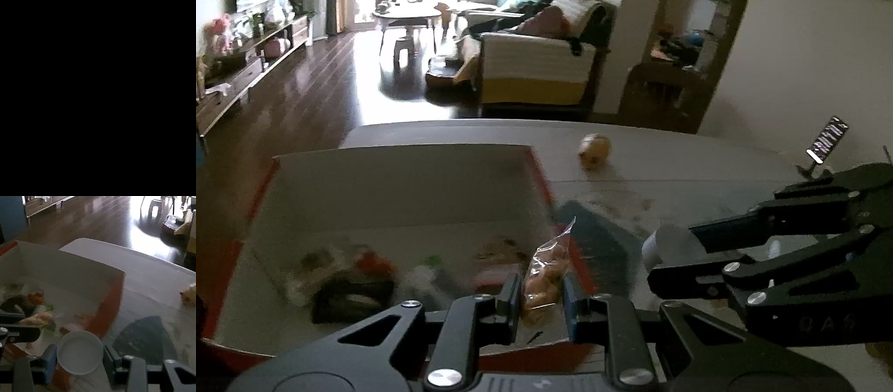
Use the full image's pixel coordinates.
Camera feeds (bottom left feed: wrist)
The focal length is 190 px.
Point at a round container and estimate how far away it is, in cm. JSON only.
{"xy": [80, 352], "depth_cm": 13.3}
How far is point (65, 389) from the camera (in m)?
0.29
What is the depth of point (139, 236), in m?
2.24
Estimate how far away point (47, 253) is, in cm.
41.0
